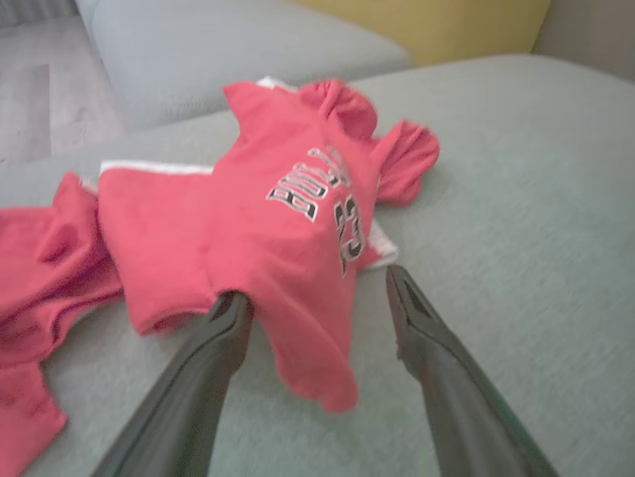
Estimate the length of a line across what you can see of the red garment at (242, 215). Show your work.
Actual size ≈ 18.9 cm
Endpoints: (104, 170), (377, 260)
Apparent size = √((377 − 104)² + (260 − 170)²) = 287 px
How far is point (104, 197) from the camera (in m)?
0.187
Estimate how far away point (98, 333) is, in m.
0.170
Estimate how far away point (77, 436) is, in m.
0.139
